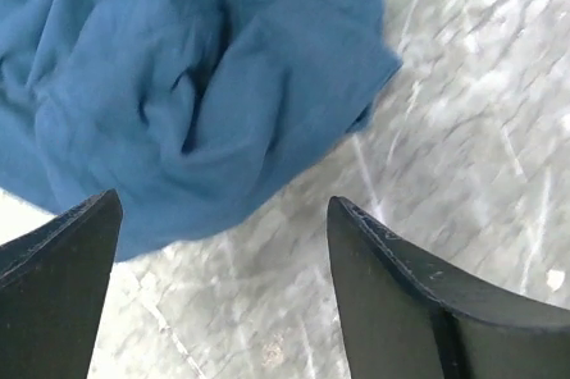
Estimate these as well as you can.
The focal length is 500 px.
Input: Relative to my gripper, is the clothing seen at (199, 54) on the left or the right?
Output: left
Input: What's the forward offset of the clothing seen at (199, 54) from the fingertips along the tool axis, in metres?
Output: 0.093
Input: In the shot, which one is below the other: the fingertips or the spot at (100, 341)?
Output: the spot at (100, 341)
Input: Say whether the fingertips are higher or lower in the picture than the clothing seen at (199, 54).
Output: lower
